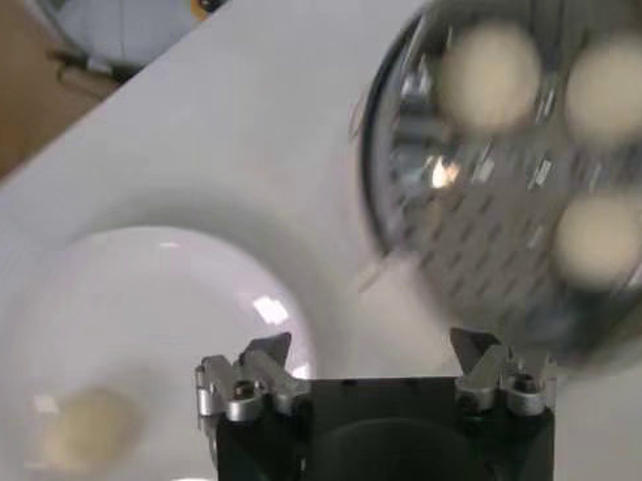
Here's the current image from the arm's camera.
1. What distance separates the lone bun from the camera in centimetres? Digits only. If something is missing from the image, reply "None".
45.8
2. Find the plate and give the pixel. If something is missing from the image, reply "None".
<137, 301>
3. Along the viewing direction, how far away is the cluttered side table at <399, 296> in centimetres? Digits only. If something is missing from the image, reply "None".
None
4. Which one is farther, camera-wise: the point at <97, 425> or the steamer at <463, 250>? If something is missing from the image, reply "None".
point at <97, 425>
